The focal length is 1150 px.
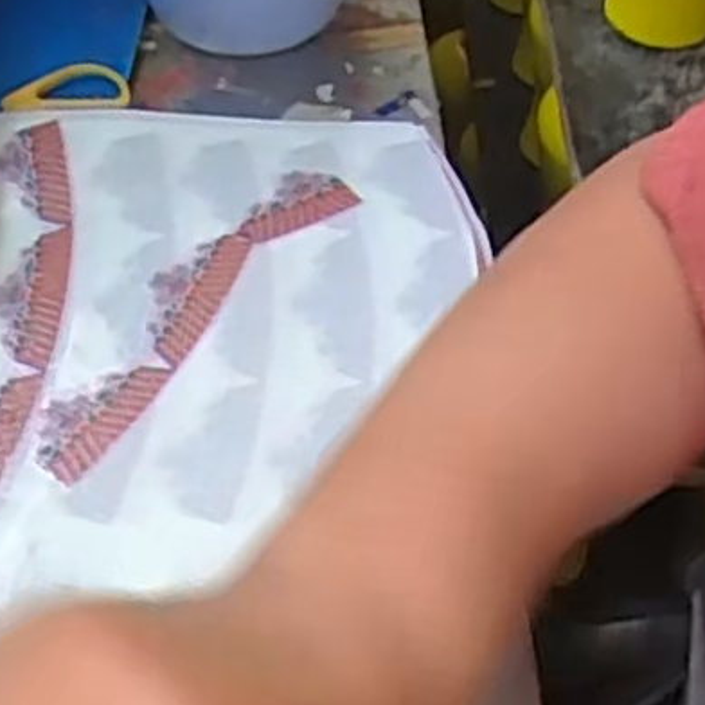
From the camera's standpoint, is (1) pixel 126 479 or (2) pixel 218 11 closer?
(1) pixel 126 479

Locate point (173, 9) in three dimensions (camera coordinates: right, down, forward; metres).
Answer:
(-0.094, -0.180, 0.584)

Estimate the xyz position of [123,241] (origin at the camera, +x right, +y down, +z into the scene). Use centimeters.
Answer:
(-10.4, -5.0, 51.2)

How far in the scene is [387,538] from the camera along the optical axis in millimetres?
267

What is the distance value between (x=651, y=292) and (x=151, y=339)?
22.6 cm

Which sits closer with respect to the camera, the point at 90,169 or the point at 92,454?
the point at 92,454

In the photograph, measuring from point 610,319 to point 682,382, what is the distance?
2.7 centimetres

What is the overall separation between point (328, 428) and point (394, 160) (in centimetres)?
16.1

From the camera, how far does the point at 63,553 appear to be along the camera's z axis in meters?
0.42

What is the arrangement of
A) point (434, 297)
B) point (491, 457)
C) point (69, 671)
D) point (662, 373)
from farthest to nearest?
point (434, 297) > point (662, 373) > point (491, 457) > point (69, 671)

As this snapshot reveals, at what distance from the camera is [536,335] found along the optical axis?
32.6 cm

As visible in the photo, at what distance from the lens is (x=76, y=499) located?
431mm

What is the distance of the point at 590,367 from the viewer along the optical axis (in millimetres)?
317

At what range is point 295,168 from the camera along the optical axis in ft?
1.80

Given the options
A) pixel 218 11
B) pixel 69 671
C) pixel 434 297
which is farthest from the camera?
pixel 218 11

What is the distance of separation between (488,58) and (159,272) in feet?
2.80

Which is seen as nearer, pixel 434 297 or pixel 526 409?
pixel 526 409

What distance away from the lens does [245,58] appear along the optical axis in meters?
0.60

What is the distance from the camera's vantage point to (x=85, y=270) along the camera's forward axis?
50.1 cm

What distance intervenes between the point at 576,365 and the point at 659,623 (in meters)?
0.23

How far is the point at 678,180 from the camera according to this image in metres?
0.34

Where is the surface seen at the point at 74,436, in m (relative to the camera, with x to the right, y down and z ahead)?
(-0.110, 0.033, 0.450)

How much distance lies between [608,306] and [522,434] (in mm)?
54
